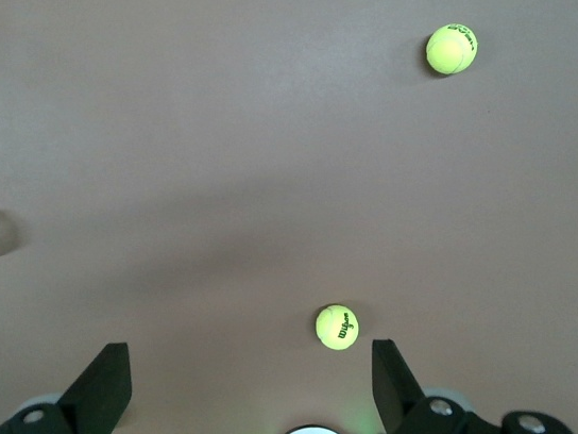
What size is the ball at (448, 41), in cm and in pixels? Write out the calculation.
Actual size: about 6.4 cm
Endpoints: (441, 27), (461, 69)
Apparent size = sqrt((461 - 441)^2 + (69 - 27)^2) = 47 px
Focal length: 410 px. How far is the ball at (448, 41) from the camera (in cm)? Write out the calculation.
Distance = focal length * actual size / apparent size = 410 * 6.4 / 47 = 55.8 cm
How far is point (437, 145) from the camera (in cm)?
63.7
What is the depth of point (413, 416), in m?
0.104
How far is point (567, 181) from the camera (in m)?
0.648
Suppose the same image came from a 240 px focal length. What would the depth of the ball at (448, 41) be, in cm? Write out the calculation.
Distance = focal length * actual size / apparent size = 240 * 6.4 / 47 = 32.7 cm
